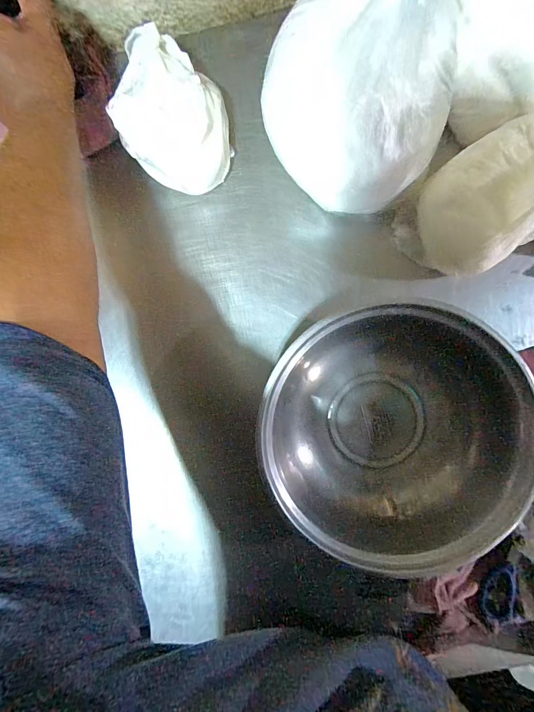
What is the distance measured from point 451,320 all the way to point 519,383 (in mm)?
88

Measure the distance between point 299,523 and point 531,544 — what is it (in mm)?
287

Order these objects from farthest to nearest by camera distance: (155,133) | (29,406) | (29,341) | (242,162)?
(242,162)
(155,133)
(29,341)
(29,406)

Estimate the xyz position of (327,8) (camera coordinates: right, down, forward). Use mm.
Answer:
(48, -279, 273)

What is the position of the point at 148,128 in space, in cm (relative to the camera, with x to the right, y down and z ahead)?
(-11.4, -22.0, 32.9)

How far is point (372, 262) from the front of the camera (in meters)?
0.42

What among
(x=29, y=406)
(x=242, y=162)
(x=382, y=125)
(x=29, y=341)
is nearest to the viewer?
(x=29, y=406)

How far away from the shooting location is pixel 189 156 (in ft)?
1.15

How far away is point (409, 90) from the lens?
270 mm

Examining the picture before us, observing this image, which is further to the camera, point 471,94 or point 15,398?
point 471,94

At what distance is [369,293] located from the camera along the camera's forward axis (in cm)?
42.7

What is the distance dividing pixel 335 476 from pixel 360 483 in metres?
0.03

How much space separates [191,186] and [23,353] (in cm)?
27.3

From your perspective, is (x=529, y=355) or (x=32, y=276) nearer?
(x=32, y=276)

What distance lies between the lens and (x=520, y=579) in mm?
407

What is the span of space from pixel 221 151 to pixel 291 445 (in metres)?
0.34

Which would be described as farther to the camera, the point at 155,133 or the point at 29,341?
the point at 155,133

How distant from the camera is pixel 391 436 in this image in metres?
0.42

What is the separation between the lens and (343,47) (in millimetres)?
254

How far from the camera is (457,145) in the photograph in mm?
400

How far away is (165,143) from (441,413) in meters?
0.42

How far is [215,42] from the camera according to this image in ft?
1.38

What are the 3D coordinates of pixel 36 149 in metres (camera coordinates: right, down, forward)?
(-0.183, -0.165, 0.270)
